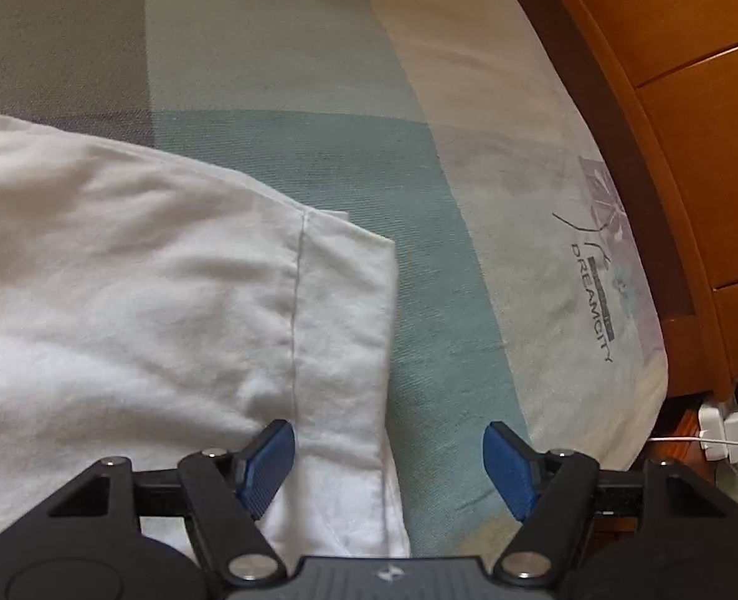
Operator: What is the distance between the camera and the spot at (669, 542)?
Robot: It's roughly 0.054 metres from the lens.
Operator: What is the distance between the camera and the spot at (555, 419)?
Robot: It's roughly 0.281 metres from the lens.
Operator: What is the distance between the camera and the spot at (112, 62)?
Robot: It's roughly 0.165 metres from the lens.
